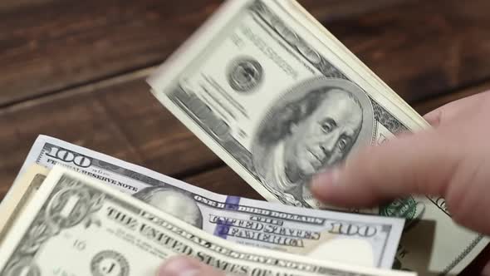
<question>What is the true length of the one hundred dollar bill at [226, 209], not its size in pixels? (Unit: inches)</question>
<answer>5.9</answer>
